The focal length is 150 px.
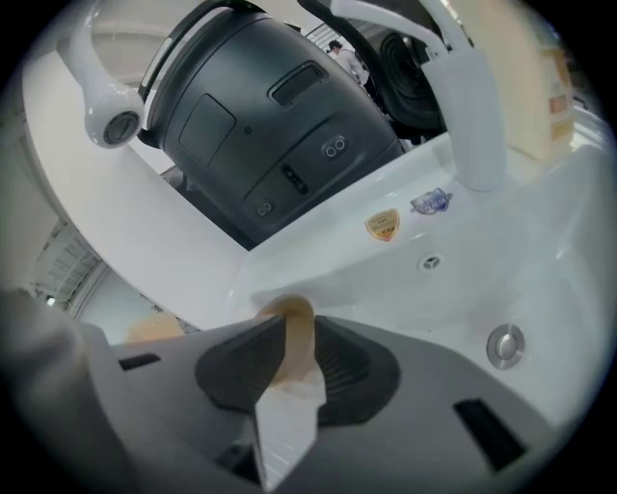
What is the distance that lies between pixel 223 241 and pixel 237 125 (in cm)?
28.8

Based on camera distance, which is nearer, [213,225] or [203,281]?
[203,281]

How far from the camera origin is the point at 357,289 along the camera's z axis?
16.5 cm

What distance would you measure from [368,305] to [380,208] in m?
0.12

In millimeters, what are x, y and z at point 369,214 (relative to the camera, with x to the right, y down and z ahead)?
(84, -39, 166)

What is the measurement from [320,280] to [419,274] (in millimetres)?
112

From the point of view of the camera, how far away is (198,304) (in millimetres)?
268

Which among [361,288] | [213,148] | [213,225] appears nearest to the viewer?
[361,288]

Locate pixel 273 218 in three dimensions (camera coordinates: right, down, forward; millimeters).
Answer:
(-79, -79, 405)

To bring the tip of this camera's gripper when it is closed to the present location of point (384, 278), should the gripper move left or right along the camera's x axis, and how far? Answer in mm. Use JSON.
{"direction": "right", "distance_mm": 97}

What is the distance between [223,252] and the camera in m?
0.36

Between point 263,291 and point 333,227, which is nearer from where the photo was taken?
point 333,227

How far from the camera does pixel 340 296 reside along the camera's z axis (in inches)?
7.03

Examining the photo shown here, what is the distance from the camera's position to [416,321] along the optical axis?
0.15m

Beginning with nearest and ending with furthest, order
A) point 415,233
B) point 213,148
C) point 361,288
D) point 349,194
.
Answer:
point 415,233
point 361,288
point 349,194
point 213,148

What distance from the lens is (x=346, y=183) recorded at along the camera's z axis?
325 millimetres

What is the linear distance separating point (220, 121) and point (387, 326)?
508mm

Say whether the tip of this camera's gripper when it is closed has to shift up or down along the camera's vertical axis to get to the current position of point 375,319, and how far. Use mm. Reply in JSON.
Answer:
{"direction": "down", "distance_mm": 48}

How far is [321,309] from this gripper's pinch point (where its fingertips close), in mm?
107

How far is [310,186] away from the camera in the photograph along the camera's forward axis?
1.108ft

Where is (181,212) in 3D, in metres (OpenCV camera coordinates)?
(-0.300, -0.085, 0.301)

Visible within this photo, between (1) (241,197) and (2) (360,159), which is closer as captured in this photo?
(2) (360,159)

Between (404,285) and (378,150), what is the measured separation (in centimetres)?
31.0

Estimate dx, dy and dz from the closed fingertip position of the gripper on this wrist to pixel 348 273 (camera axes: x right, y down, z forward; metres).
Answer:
(0.060, -0.023, 0.050)

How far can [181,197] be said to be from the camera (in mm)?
310

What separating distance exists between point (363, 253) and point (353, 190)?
93 millimetres

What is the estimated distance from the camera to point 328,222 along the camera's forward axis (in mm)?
208
